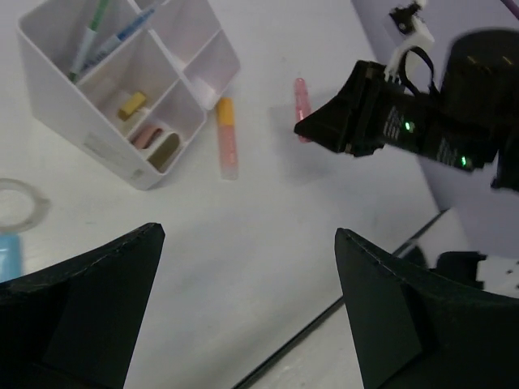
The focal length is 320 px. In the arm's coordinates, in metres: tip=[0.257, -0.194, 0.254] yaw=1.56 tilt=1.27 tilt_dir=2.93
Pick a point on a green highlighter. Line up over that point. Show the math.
Green highlighter: at (91, 32)
Spot straight below the gripper: (128, 271)
Gap right in the picture ≈ -0.081 m
Gap up in the picture ≈ 0.198 m
Picture right, in the arm's axes = (cos(yaw), sin(yaw)) = (cos(1.56), sin(1.56)) = (0.011, 1.000)
Picture up, in the arm's axes = (-sin(yaw), cos(yaw)) = (-1.000, 0.011)
Move = gap right × picture right + gap up × picture up = -0.081 × (0.011, 1.000) + 0.198 × (-1.000, 0.011) = (-0.199, -0.079) m
Target = tip + move = (0.257, -0.194) + (-0.199, -0.079) = (0.058, -0.273) m
Distance to move = √((-0.199)² + (-0.079)²) = 0.214 m
Lined up to begin with (within 0.02 m)? 0.214 ≥ 0.02, so no
